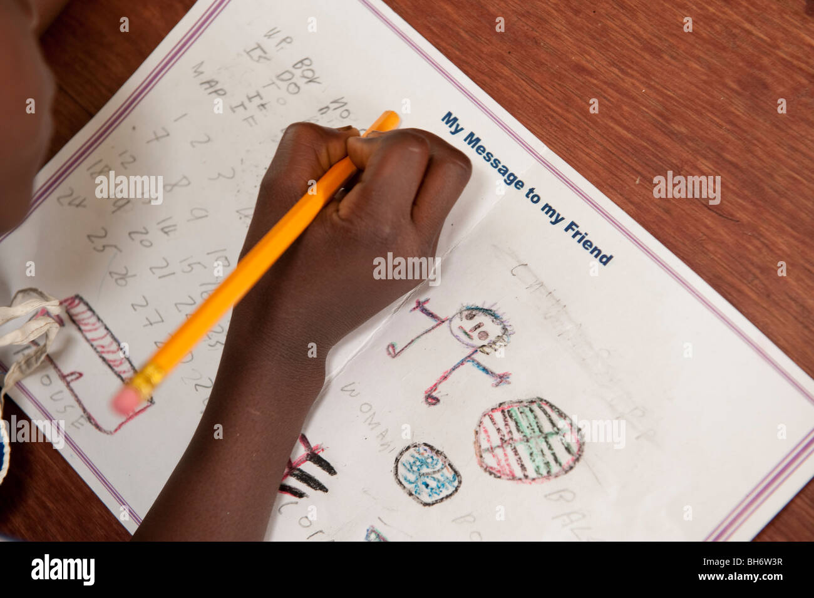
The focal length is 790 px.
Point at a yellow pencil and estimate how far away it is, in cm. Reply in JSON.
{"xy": [240, 279], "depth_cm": 31.4}
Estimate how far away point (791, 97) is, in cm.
36.9
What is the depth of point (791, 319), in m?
0.359
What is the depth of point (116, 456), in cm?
40.7
